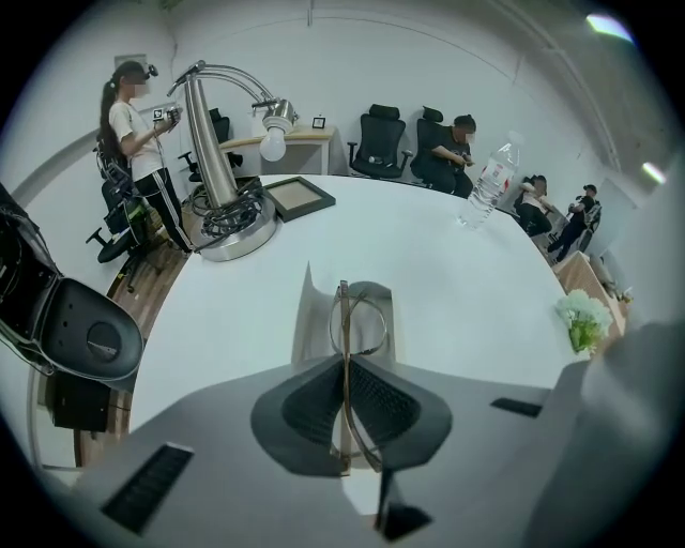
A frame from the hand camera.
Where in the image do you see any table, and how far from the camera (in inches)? <482, 289>, 8.3 inches
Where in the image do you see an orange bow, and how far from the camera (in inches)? Orange bow not found
